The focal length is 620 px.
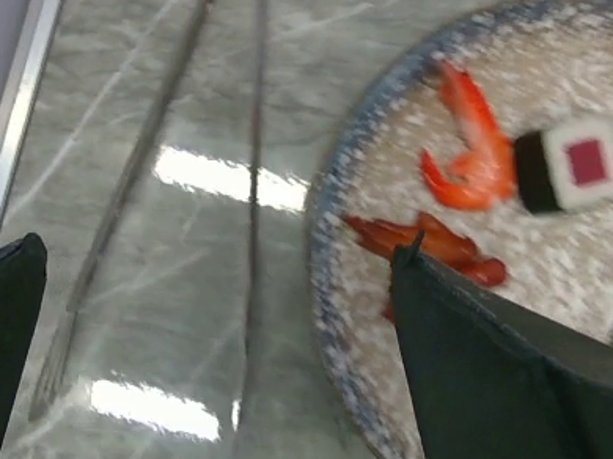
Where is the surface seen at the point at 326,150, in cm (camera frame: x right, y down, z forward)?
(1.0, -4.2, 32.3)

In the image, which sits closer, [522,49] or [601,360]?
[601,360]

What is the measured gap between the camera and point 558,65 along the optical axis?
1.066 ft

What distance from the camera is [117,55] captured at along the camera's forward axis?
311 mm

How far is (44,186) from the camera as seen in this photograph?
1.011ft

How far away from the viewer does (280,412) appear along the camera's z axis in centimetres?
32.2

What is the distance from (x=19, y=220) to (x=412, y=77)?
0.703ft

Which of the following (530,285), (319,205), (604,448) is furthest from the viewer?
(530,285)

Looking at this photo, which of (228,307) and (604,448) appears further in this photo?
(228,307)

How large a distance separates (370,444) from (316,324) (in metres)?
0.063

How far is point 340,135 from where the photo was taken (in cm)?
30.3

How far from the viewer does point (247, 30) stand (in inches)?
12.52

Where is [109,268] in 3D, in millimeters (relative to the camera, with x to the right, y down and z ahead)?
(-102, 20, 312)

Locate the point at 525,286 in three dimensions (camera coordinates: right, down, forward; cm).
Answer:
(10.9, 2.8, 32.5)

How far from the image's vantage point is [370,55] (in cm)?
32.5

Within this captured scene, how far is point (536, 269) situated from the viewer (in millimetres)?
325

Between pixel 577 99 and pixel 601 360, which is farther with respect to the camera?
pixel 577 99

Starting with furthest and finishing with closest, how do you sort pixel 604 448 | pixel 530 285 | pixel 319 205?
pixel 530 285, pixel 319 205, pixel 604 448

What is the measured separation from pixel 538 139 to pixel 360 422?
0.158 m

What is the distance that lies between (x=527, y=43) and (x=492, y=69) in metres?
0.022

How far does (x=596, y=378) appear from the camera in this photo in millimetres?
79

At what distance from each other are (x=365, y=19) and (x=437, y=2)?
0.040 meters

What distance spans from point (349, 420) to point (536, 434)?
0.834 ft
